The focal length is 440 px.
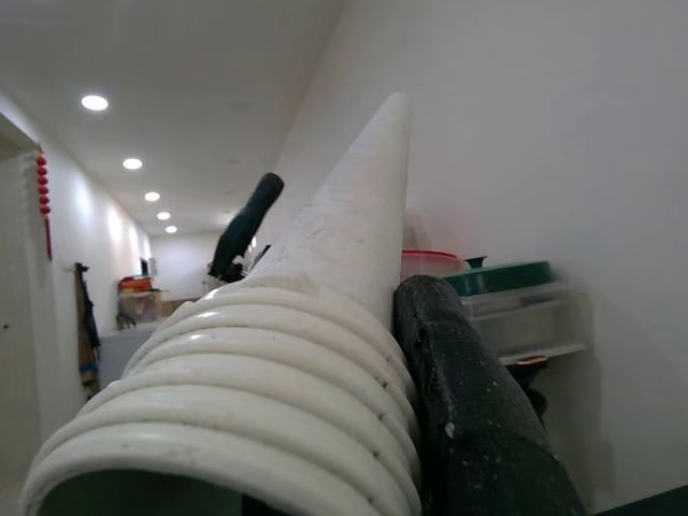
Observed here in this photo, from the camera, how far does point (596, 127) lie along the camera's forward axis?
0.872 m

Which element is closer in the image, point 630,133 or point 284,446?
point 284,446

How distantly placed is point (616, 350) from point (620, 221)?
256 mm

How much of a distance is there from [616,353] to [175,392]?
3.244 ft

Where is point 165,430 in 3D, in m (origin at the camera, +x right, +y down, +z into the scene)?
(-0.025, 0.024, 0.059)

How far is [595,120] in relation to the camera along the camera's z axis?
873 mm

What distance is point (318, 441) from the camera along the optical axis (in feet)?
0.200

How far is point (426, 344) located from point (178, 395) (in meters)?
0.039

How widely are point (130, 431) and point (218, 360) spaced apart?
0.61 inches

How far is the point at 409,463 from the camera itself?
0.068 m

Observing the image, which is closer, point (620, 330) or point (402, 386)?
point (402, 386)

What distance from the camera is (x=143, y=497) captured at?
0.074 m

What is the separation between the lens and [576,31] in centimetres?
89.7

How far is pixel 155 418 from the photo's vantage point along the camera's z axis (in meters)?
0.061

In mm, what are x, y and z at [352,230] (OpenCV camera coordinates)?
(2, -5, 98)

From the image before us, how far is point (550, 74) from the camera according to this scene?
37.66 inches

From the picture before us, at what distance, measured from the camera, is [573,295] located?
0.926m

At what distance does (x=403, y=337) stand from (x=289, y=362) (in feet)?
0.072

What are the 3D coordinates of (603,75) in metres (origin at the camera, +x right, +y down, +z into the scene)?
(0.514, -0.354, 0.856)

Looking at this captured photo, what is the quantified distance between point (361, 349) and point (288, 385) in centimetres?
1.3
